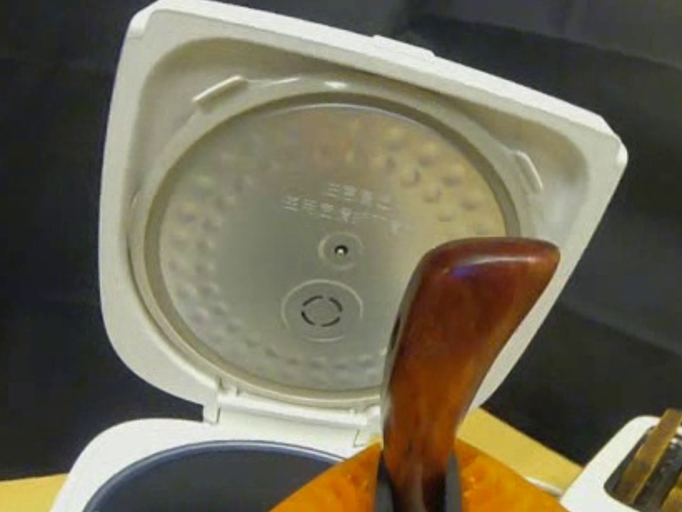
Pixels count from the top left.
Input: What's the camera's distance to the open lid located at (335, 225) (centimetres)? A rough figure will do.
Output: 25 centimetres
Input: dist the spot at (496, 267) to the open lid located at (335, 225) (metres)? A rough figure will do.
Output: 0.16 metres
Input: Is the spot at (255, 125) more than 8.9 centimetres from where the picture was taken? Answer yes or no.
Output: Yes
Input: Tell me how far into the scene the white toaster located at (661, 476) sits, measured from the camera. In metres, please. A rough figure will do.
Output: 0.29 metres
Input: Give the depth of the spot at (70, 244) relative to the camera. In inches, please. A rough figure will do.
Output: 35 inches
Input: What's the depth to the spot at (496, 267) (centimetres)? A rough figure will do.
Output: 9 centimetres
